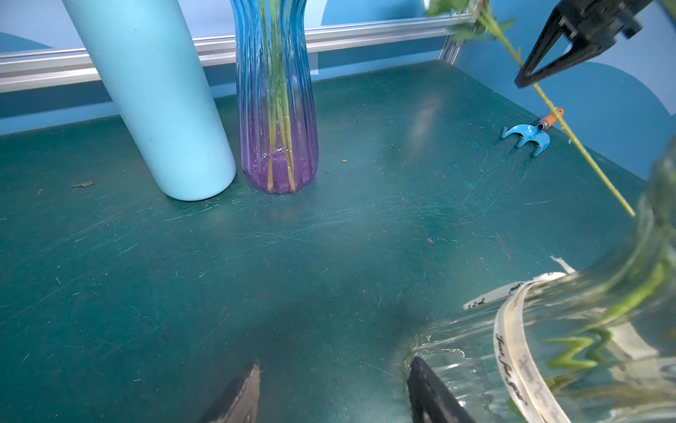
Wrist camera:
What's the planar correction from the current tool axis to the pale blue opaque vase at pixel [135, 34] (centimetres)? 14.6 centimetres left and 12.7 centimetres up
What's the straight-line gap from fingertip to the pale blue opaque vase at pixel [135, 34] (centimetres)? 24.6 centimetres
